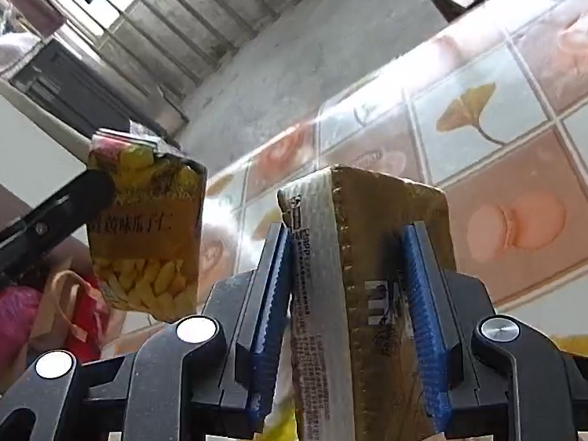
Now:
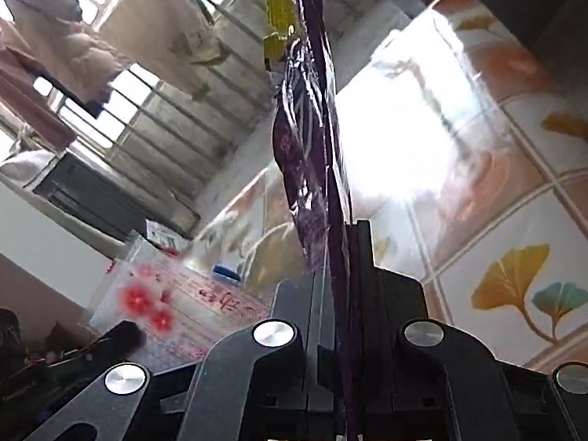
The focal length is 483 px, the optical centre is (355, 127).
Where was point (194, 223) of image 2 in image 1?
[180, 126]
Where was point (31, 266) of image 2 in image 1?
out of view
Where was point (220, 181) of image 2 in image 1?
[214, 84]
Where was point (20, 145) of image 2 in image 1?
[4, 26]
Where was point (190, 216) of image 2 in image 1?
[177, 118]
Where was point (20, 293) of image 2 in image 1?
out of view
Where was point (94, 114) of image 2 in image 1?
out of view
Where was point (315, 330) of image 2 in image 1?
on the gripper
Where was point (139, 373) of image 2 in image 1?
on the gripper
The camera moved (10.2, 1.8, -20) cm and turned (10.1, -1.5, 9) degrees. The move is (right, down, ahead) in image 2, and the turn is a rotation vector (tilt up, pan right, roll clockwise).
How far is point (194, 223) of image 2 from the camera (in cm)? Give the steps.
Same point in image 1: (180, 126)
Lens distortion: too large to triangulate
Depth ≈ 250.4 cm
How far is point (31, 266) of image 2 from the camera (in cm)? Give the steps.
Same point in image 1: out of view, so can't triangulate
Depth ≈ 130.6 cm
